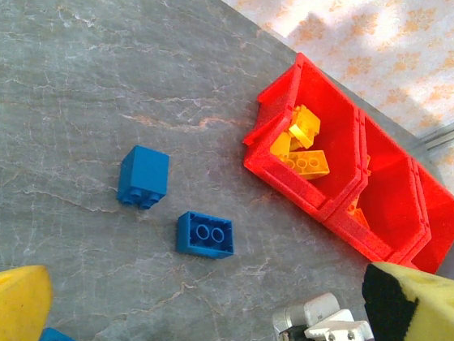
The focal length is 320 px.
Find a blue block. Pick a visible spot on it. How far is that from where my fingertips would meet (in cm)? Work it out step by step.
Where the fingertips would meet: at (205, 280), depth ≈ 9.4 cm
Blue block: at (203, 235), depth ≈ 28.3 cm
Ahead = object depth − fingertip depth = 28.3 − 9.4 = 18.9 cm
Right of the fingertips ≈ 0.1 cm
Down from the fingertips ≈ 3.0 cm
Distance = √(ahead² + right² + down²) = √(18.9² + 0.1² + 3.0²) = 19.1 cm
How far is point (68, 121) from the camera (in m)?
0.276
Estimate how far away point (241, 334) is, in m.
0.279
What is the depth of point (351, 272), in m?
0.403
